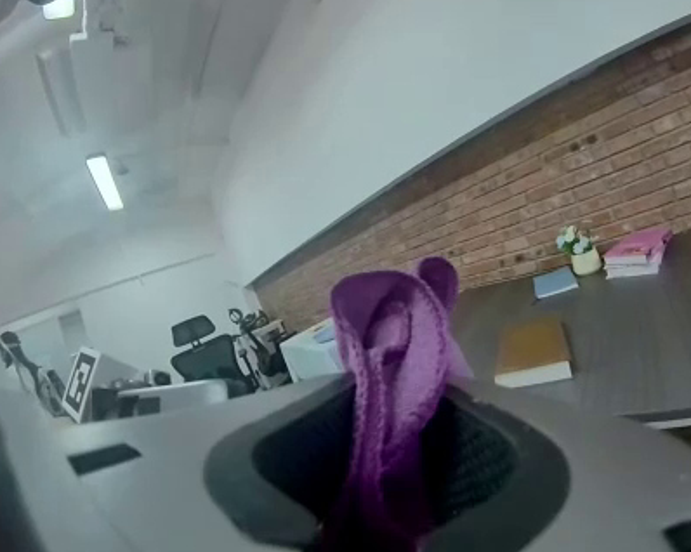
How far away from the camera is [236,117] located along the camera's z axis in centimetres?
244.8

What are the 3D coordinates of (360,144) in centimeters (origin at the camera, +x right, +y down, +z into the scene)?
(6.6, -71.1, 131.3)

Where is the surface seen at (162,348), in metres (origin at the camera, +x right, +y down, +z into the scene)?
(-2.579, 1.039, 3.378)

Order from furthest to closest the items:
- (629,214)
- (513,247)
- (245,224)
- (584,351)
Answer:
(245,224), (513,247), (629,214), (584,351)

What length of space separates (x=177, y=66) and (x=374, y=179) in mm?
1967

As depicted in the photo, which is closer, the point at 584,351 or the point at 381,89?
the point at 584,351

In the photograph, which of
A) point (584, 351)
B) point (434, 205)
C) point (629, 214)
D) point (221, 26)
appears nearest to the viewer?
point (584, 351)

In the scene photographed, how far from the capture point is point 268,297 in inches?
148.29

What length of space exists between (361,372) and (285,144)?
2.12 m

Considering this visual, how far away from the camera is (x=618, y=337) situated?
366 mm

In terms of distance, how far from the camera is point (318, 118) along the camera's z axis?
149.9cm

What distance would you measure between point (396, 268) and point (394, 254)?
0.304 feet

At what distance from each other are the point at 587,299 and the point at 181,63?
2.90 metres

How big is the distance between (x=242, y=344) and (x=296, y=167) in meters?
2.43

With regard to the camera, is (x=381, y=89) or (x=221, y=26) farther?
(x=221, y=26)

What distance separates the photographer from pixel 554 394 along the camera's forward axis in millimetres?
366

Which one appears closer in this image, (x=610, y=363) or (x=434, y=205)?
(x=610, y=363)

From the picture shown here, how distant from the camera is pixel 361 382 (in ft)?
0.31

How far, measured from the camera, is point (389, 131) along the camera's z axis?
1.14m

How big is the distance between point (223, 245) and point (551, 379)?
14.532 ft

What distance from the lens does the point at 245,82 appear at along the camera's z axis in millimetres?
2030

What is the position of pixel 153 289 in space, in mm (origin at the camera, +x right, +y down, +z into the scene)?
(-2795, 238, 3497)

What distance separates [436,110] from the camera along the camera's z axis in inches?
36.07
